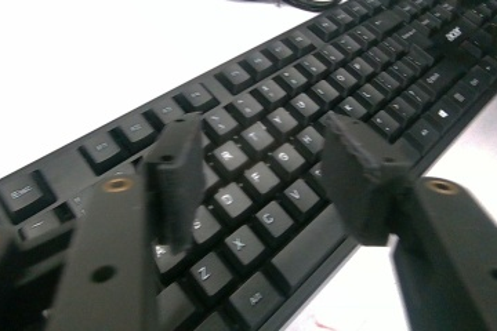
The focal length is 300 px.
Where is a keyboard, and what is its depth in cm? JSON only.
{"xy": [358, 65], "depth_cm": 19.7}
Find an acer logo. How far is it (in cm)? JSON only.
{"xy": [453, 35], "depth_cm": 23.7}
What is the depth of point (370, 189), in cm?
8.0
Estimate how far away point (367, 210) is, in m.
0.08
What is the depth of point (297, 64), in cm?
19.1
